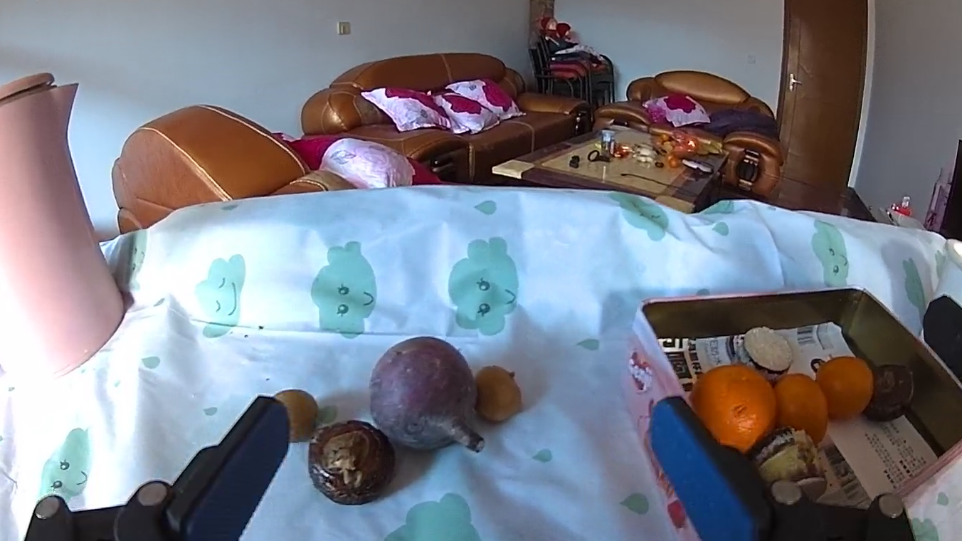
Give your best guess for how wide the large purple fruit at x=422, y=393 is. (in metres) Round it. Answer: 0.05 metres
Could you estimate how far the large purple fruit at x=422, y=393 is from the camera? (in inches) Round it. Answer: 7 inches
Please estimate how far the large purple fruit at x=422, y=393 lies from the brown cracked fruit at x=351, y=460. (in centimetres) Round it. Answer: 4 centimetres
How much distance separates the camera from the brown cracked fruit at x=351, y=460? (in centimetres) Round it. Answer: 16 centimetres
